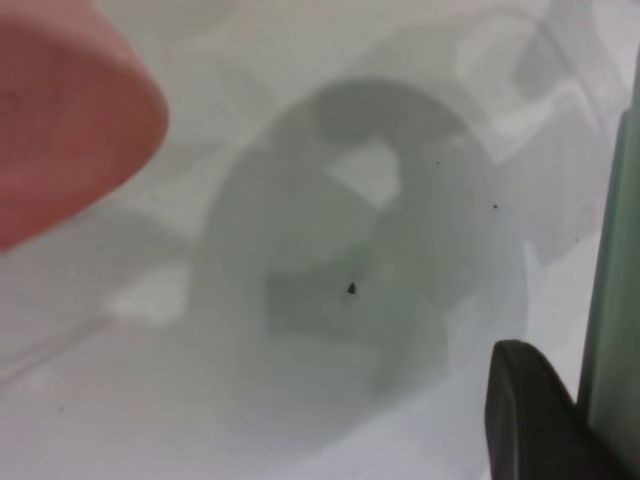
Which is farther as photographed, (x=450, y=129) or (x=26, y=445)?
(x=450, y=129)

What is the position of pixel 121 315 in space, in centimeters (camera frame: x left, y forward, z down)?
(7.3, 22.0, 2.4)

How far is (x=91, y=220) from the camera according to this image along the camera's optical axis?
21.6 cm

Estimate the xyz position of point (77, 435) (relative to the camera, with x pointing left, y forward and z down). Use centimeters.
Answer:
(8.5, 21.2, 6.5)

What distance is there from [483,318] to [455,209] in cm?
5.5

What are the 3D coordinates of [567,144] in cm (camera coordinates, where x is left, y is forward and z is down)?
(-12.8, 32.9, -5.5)

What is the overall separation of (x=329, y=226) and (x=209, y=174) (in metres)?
0.06

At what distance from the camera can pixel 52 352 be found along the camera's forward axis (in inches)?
8.23

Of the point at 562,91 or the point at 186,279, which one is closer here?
the point at 186,279

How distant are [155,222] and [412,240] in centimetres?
11.5

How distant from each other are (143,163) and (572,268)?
0.741 feet

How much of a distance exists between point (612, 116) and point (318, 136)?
188 mm

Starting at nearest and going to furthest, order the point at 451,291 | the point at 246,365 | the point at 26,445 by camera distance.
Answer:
the point at 26,445 → the point at 246,365 → the point at 451,291

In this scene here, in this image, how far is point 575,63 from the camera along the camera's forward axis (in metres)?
0.34

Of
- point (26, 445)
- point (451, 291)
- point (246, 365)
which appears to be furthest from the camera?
point (451, 291)

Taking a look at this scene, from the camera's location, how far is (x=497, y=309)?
301 mm

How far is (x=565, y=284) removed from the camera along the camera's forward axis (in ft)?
1.06

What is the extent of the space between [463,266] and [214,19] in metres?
0.16

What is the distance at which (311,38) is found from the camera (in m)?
0.26

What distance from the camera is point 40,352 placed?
207mm

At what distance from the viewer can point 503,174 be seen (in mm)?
307

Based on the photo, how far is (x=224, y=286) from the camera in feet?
0.78

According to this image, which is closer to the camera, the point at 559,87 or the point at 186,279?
the point at 186,279
